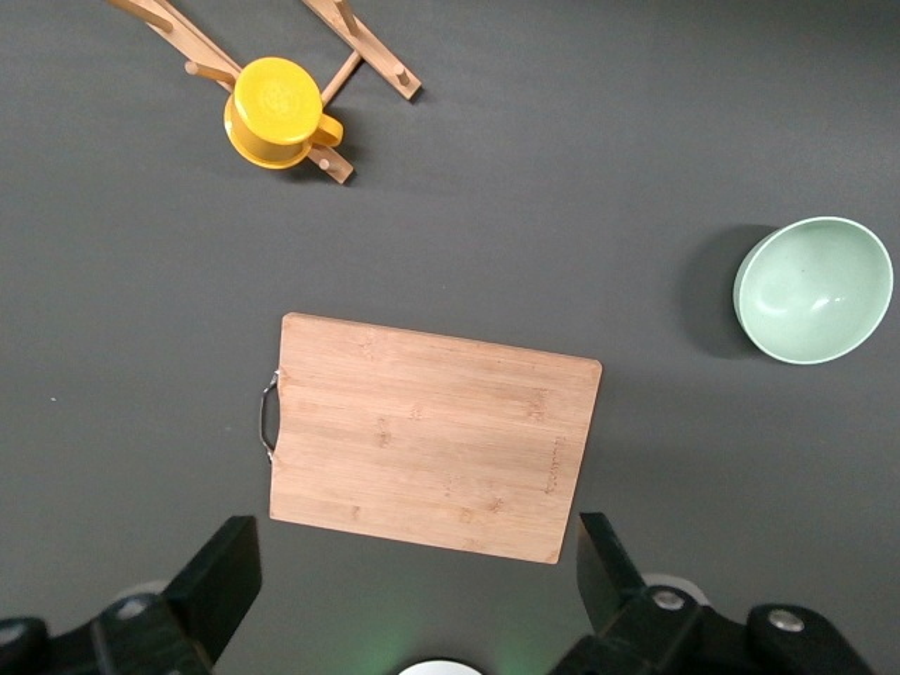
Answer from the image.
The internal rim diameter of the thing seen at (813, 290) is 4.9 inches.
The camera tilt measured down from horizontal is 77 degrees.
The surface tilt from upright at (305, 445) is 88 degrees.
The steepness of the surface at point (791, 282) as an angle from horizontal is 5 degrees.
